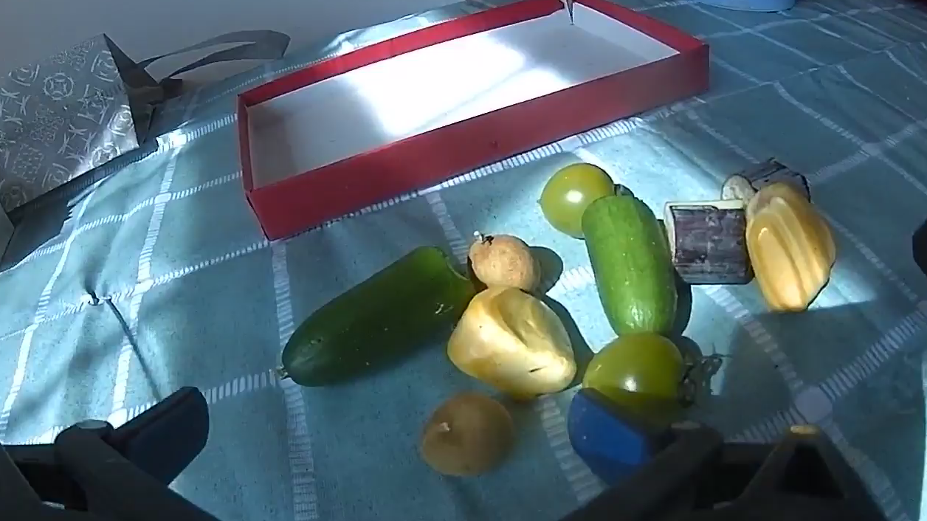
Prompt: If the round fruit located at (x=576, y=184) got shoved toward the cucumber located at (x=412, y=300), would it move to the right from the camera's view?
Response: no

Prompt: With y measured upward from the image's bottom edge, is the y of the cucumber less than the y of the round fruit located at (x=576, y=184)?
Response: yes

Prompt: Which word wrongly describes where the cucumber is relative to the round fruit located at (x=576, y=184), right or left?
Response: right

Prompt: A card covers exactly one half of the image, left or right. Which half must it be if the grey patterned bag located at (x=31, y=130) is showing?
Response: right

